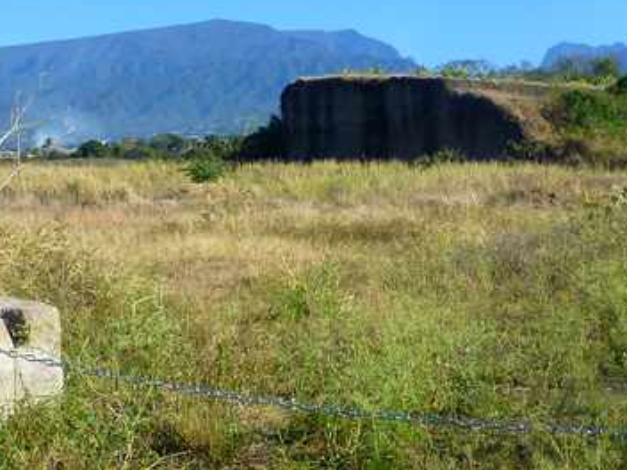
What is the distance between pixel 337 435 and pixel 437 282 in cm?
362

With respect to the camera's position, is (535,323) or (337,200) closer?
(535,323)

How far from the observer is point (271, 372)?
20.4 feet

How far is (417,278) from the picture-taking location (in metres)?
8.85

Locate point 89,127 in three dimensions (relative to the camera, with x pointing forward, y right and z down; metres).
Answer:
(8.14, -1.35, -0.65)

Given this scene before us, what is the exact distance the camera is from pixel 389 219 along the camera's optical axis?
569 inches

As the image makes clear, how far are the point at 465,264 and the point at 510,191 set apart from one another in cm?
931

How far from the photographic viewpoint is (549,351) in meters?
6.03

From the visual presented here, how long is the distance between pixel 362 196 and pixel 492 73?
16.6 meters

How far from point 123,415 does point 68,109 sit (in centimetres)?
448

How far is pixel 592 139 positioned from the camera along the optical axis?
29.3 meters

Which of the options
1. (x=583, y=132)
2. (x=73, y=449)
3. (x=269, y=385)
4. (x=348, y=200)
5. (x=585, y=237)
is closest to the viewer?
(x=73, y=449)

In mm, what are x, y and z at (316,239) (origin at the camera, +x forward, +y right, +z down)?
(13016, 26, 43)

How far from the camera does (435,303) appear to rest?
7.63 m

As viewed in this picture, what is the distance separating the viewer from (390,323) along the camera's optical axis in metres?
6.07

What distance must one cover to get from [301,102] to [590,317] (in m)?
29.4

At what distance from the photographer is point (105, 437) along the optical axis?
15.6 ft

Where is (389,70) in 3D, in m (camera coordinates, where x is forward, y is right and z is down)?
(38.01, 2.14, -4.66)

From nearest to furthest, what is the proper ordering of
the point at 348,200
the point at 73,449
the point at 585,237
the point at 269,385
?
the point at 73,449 → the point at 269,385 → the point at 585,237 → the point at 348,200

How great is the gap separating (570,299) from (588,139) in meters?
22.4

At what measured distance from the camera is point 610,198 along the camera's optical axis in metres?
12.9

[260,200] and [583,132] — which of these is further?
[583,132]

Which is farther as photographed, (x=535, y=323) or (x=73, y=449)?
(x=535, y=323)
